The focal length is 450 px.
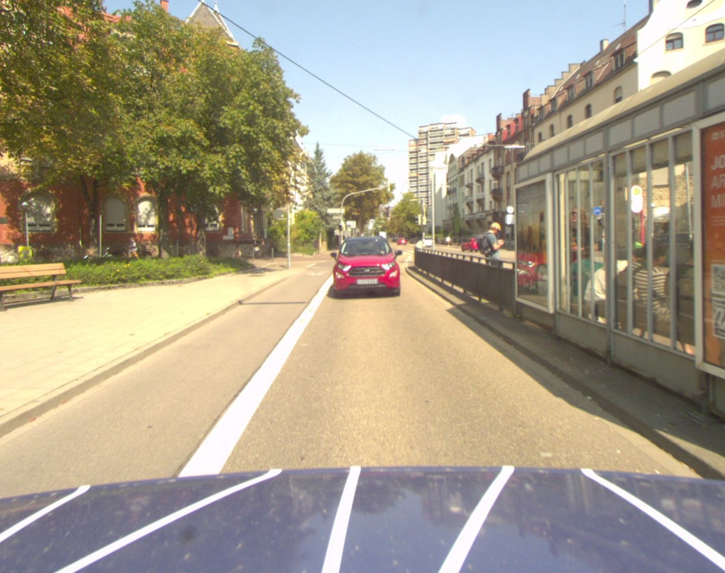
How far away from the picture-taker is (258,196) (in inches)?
708

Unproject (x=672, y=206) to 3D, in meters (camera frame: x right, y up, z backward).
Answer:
(2.50, 0.66, -3.66)

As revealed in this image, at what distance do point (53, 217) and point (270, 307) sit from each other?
24341 millimetres

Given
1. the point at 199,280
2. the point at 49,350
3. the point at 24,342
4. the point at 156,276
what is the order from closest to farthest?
the point at 49,350
the point at 24,342
the point at 156,276
the point at 199,280

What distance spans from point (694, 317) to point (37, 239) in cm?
3292

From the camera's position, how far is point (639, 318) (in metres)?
4.37

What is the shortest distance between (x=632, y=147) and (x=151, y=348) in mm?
6783

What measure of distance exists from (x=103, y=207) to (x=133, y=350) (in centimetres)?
2775

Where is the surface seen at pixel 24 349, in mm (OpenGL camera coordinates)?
(-5000, -908, -6687)

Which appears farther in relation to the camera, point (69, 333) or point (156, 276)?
point (156, 276)

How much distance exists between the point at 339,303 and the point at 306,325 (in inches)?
103

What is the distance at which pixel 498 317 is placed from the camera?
870cm

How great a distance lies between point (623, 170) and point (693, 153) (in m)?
1.08

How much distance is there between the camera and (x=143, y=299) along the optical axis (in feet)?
38.4

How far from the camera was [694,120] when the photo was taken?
3.36 m

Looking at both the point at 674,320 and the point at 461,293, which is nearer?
the point at 674,320

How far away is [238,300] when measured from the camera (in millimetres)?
12146

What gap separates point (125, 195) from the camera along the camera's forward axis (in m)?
30.7

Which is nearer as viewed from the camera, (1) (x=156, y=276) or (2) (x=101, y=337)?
(2) (x=101, y=337)

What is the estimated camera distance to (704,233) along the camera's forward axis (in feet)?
10.8

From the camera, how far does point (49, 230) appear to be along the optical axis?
2787cm

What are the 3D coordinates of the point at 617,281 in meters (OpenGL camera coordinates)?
(2.57, 0.06, -4.64)

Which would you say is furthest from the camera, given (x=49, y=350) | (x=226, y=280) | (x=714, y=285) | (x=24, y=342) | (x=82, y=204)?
(x=82, y=204)
